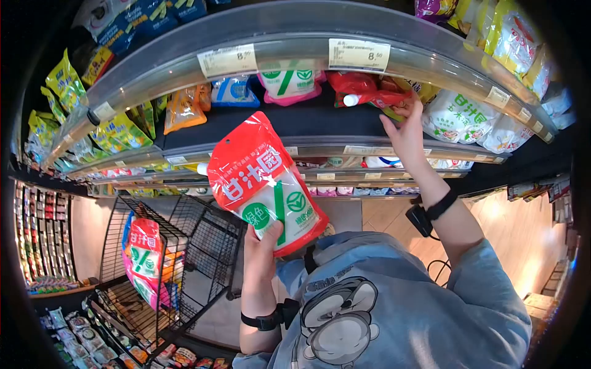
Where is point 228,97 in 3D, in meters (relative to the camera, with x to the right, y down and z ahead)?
(-0.170, -0.222, 0.409)

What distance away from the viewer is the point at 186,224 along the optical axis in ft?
3.802

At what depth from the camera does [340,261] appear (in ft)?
1.243

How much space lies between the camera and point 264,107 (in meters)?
0.433

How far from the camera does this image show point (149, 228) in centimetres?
47.3

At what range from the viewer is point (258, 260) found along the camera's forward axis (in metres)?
0.285

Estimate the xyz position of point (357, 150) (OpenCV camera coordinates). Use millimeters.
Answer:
(140, -86, 421)

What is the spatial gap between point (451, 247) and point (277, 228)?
31.7cm

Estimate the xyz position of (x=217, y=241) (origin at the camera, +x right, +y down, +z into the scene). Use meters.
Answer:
(-0.530, 0.362, 1.142)

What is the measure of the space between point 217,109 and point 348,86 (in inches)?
13.01

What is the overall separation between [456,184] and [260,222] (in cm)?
107.9

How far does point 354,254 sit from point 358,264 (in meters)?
0.037

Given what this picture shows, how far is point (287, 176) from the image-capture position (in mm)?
302

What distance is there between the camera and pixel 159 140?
0.444m

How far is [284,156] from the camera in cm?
29.9

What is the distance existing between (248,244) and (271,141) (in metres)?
0.178

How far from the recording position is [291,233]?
303 millimetres

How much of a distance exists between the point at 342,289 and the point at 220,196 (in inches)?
10.75
